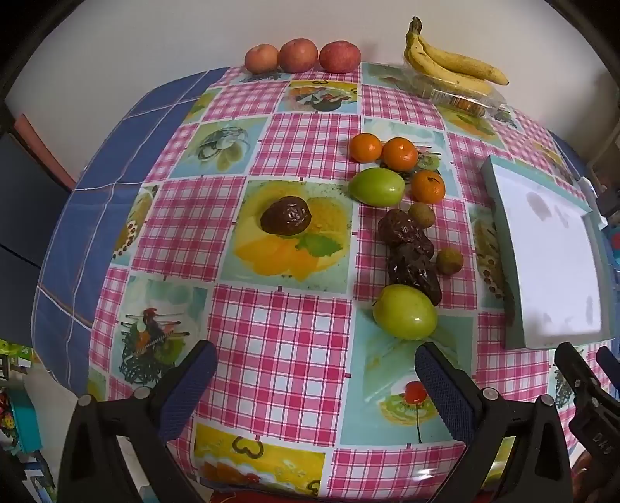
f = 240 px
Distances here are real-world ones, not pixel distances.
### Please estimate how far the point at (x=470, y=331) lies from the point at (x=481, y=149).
~258 millimeters

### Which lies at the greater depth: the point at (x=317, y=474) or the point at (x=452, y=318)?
the point at (x=452, y=318)

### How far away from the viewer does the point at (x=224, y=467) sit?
~142 millimeters

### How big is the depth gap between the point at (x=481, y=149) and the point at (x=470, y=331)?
~66 millimeters

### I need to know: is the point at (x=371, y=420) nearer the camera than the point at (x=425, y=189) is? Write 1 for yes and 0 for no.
1

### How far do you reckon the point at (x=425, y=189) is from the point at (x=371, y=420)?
~210 millimeters

